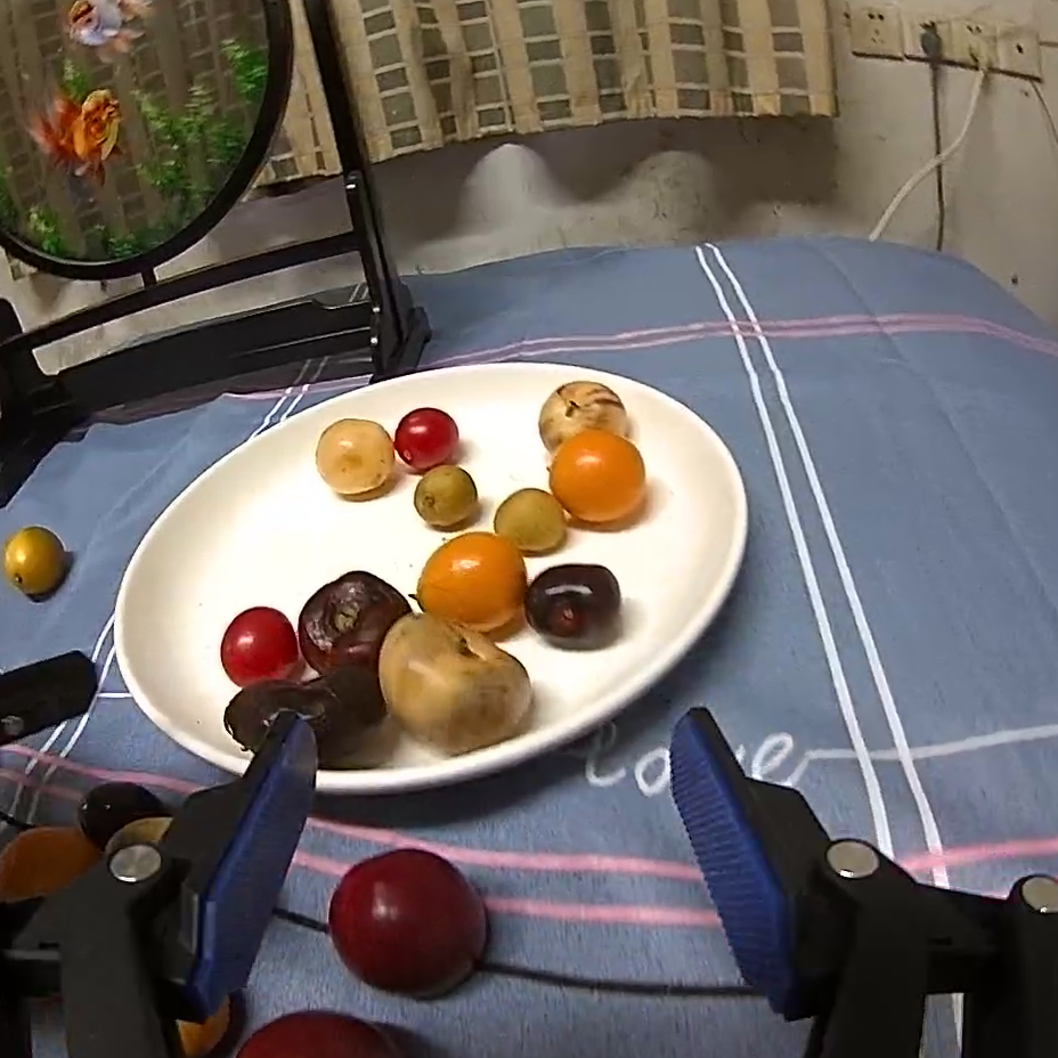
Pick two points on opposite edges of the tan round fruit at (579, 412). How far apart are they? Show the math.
True size ≈ 3.9 cm
Opposite edges: (539, 421), (623, 403)
Size in the image = √((623 - 539)² + (421 - 403)²) = 86 px
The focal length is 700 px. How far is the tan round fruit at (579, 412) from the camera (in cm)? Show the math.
Depth = focal length × true size / size in the image = 700 × 3.9 / 86 = 31.7 cm
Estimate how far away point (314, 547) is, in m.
0.32
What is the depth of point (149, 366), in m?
0.48
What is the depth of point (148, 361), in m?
0.48
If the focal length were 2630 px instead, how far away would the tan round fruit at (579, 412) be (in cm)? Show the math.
Depth = focal length × true size / size in the image = 2630 × 3.9 / 86 = 119.3 cm
